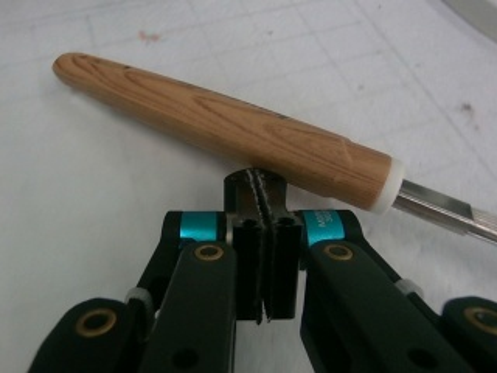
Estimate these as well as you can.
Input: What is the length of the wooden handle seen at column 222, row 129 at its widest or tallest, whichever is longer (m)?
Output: 0.132 m
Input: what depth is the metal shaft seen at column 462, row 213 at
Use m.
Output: 0.107 m
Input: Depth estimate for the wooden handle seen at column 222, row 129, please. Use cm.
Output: 10.3 cm
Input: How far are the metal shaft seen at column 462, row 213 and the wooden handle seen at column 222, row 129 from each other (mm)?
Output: 81 mm
